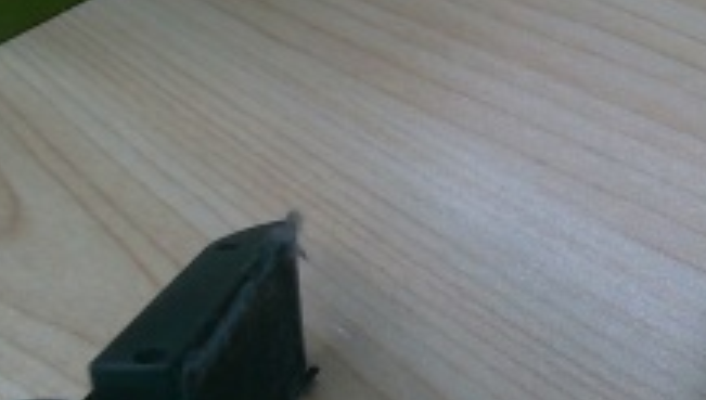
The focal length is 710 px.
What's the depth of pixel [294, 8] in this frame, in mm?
Maybe 202 mm.

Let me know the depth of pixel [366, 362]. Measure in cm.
14.5 cm from the camera.

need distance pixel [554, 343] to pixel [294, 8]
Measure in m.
Close to 0.118 m.

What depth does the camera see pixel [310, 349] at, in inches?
That's 5.8 in.

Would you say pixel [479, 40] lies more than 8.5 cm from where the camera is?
yes

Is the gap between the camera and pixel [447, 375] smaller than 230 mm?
yes

